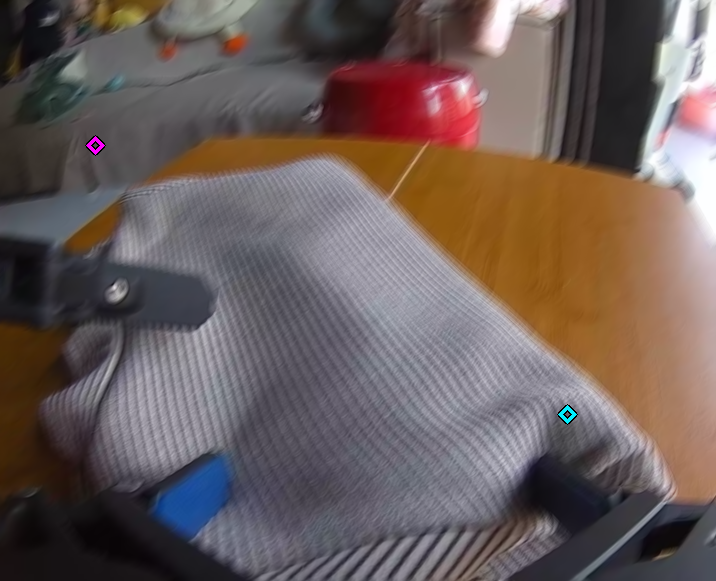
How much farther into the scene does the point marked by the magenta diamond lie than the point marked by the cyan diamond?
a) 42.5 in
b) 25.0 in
a
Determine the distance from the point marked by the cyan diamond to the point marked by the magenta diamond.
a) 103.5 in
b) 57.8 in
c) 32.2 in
b
